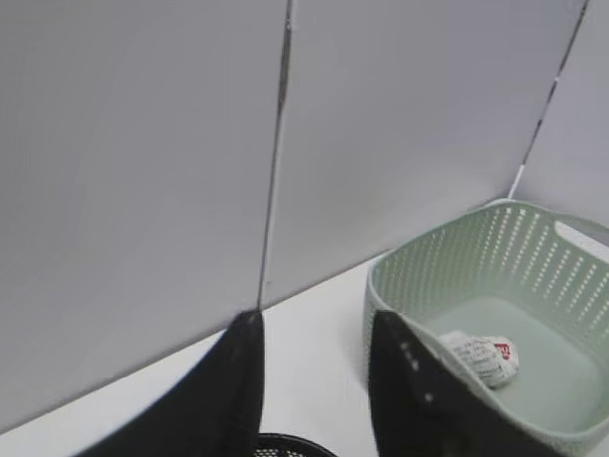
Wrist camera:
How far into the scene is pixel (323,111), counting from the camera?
32.7 cm from the camera.
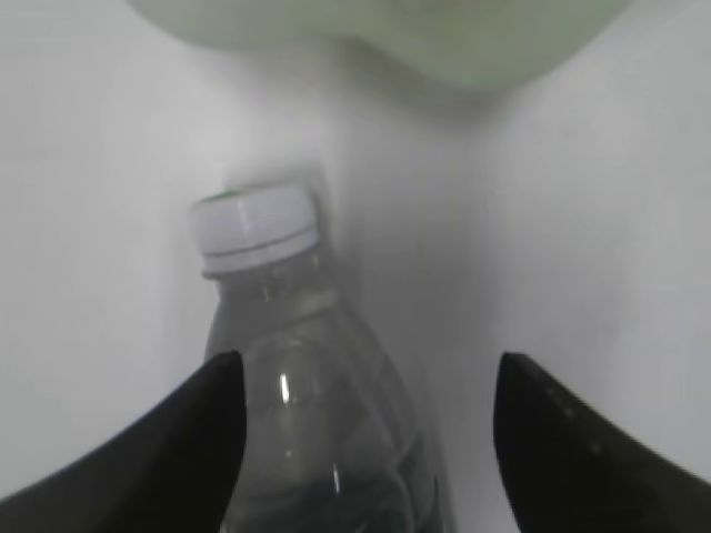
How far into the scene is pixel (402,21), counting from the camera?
15.9 cm from the camera.
